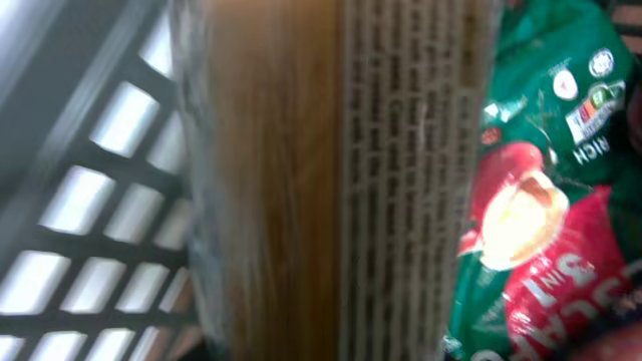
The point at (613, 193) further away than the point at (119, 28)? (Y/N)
Y
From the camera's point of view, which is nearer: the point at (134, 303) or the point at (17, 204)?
point at (17, 204)
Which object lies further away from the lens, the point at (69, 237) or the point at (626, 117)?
point at (626, 117)
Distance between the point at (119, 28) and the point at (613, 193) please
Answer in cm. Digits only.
23.3
